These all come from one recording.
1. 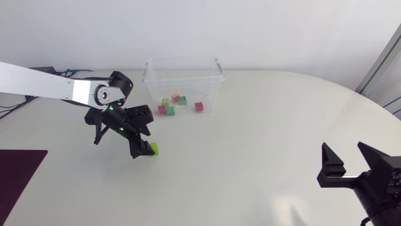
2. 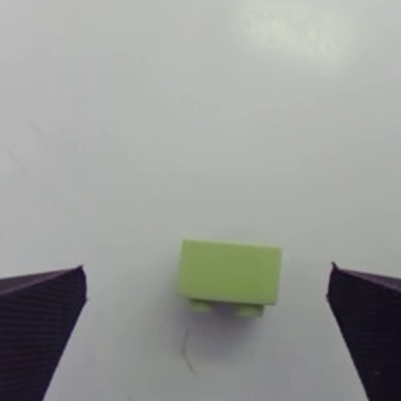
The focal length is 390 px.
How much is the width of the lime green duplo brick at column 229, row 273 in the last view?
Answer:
2.0 cm
